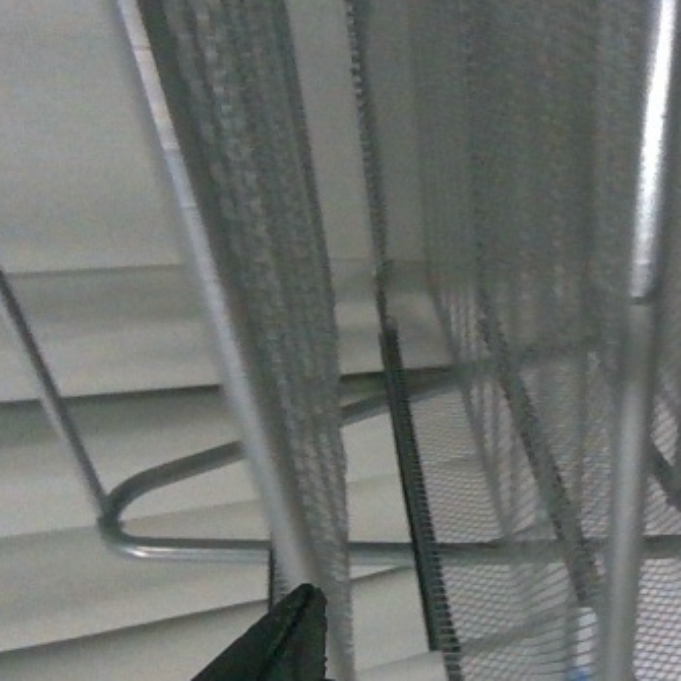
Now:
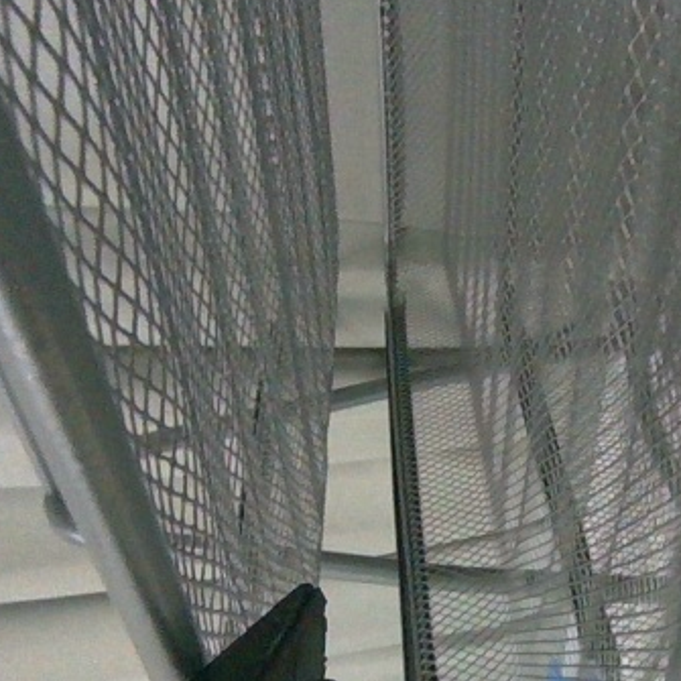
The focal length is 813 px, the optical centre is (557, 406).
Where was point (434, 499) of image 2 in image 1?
[445, 489]
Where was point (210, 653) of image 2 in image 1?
on the gripper
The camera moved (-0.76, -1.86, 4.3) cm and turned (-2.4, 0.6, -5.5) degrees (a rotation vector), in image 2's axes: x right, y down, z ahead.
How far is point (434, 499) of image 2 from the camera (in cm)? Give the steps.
In image 1: (445, 489)
Lens distortion: small
With the camera's turn undone = (445, 489) rotated by (2.4, -0.6, 5.5) degrees = (431, 443)
Disparity in y = 443 - 499 = -56 px
Pixels from centre = 443 - 406 = 37 px
Depth = (focal length × move down - pixels from centre × move ahead) / disparity = (813 × (-1.86) - 37 × 4.3) / (-56) = (-1512.18 - 159.1) / (-56) = -1671.28 / (-56) = 29.8 cm
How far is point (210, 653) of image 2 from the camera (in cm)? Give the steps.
In image 1: it moves with the camera, so can't triangulate
Depth ≈ 9.5 cm
